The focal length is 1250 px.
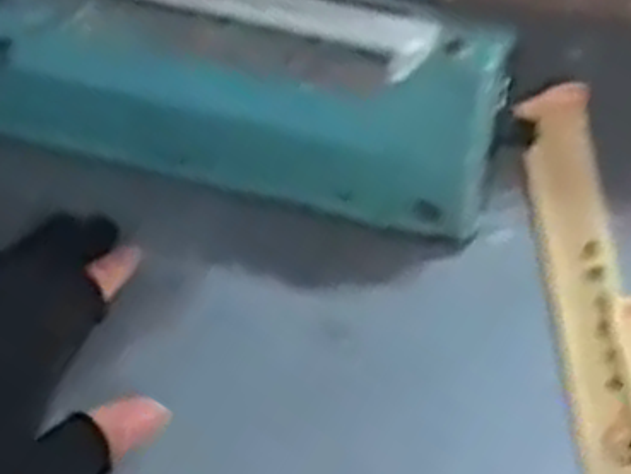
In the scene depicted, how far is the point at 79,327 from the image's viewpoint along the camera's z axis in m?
0.489

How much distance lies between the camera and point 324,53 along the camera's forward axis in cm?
48.3

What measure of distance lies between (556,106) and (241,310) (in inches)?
6.56

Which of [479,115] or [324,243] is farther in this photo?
[324,243]

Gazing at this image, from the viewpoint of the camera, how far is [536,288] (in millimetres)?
519

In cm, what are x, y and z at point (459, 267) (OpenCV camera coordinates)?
(6.0, 1.3, 52.7)

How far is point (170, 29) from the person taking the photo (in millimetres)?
494

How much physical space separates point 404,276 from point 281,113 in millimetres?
86

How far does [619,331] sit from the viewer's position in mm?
505

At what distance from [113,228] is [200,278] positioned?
4.3 centimetres

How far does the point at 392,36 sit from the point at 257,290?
119mm

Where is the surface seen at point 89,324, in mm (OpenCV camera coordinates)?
(-89, 34, 490)

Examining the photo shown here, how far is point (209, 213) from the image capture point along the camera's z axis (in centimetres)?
54.4

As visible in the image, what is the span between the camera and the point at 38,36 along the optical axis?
50.4 centimetres

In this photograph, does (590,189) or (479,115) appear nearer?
(479,115)

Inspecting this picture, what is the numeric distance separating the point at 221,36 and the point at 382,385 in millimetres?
153

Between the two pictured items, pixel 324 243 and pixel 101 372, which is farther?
pixel 324 243

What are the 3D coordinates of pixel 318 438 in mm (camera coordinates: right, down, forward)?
(1, 79, 492)

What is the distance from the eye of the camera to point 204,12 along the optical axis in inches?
19.11

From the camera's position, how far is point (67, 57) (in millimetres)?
509

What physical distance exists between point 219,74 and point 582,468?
211 millimetres
